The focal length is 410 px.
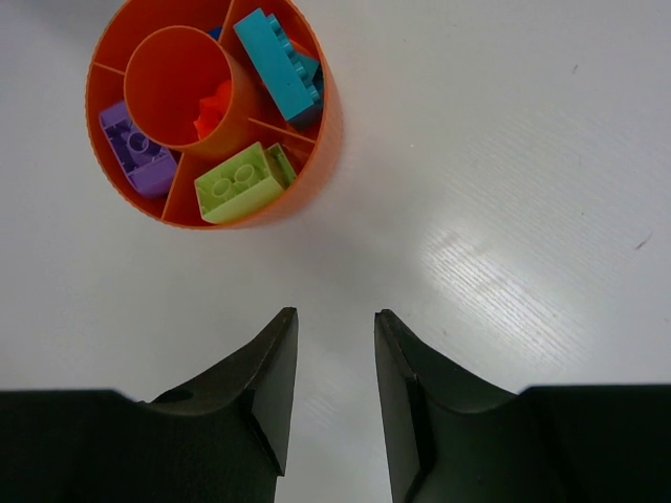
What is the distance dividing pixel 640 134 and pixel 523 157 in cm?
7.9

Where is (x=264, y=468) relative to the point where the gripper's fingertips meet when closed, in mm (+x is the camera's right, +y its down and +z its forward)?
(-14, 23, -63)

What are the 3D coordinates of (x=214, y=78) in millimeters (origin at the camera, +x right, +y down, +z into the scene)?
(-79, -110, 253)

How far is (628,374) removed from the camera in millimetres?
297

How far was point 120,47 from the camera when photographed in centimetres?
25.0

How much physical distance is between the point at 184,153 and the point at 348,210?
0.423ft

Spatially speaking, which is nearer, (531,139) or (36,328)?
(531,139)

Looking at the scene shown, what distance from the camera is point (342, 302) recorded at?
12.83 inches

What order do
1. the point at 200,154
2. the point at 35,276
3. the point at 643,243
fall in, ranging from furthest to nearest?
1. the point at 35,276
2. the point at 643,243
3. the point at 200,154

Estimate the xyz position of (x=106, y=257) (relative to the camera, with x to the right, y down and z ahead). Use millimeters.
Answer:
(-205, 0, 354)

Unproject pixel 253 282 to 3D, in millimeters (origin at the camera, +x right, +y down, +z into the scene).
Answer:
(-73, 21, 336)

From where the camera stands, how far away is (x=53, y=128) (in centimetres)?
35.4

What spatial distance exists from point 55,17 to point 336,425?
0.42 m

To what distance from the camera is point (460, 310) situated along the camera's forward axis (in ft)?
1.02

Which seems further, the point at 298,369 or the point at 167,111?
the point at 298,369

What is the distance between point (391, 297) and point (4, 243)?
0.35m

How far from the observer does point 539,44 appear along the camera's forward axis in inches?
11.50

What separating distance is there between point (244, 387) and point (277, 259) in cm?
25.6

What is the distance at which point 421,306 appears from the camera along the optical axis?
31.7 cm

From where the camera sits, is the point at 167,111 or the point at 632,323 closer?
the point at 167,111

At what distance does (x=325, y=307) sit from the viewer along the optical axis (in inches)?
12.92

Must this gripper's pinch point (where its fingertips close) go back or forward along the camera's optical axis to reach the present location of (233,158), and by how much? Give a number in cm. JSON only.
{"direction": "forward", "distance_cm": 9.0}

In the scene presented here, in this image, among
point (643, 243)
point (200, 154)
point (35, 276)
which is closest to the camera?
point (200, 154)

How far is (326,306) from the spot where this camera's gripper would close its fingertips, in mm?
180

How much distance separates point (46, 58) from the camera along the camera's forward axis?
0.35 m

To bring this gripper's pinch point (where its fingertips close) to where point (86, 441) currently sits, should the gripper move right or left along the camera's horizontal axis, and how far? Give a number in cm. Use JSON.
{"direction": "left", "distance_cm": 1.7}
